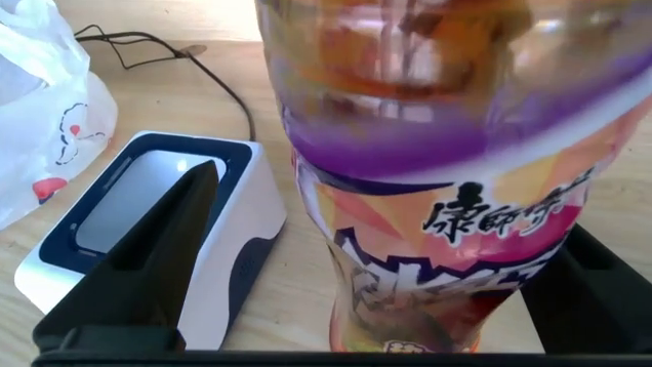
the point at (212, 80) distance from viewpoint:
40.5 cm.
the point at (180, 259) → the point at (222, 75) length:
36.8 cm.
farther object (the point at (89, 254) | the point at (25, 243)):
The point at (25, 243).
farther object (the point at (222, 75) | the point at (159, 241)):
The point at (222, 75).
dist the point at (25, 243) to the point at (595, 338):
32.0 cm.
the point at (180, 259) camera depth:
8.9 cm.
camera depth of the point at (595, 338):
7.0 cm.
